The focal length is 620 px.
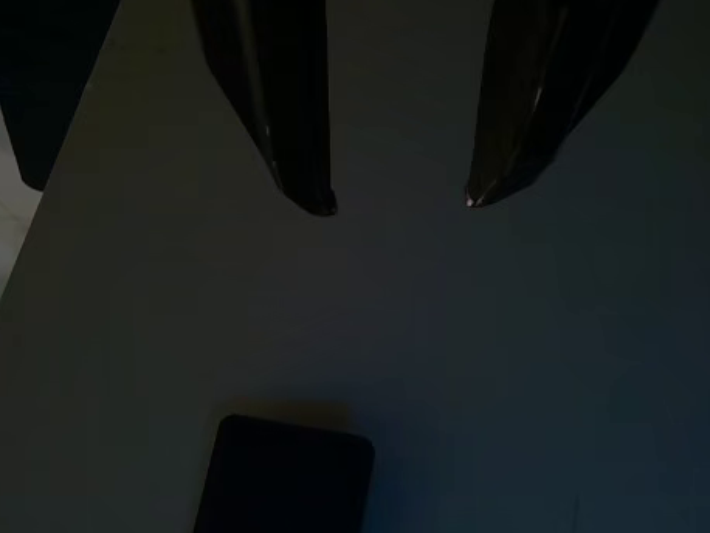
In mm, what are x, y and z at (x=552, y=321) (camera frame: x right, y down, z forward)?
(86, 24, 272)

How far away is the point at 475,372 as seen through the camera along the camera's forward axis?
26.1 cm

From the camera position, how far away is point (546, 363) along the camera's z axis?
0.263m

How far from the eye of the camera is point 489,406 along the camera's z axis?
0.255 metres

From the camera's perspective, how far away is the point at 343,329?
0.889 feet

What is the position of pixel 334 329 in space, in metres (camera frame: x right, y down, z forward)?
(-0.009, 0.027, 0.271)

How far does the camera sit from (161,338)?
0.897ft

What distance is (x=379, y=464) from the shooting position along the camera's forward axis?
0.806ft

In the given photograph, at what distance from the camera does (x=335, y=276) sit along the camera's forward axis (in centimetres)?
28.1

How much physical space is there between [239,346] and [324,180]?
186mm

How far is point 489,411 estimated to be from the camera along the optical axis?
10.00 inches

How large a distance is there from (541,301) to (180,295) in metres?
0.162

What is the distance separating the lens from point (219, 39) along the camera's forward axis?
0.070 m

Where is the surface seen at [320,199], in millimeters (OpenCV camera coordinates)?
(-6, -11, 99)
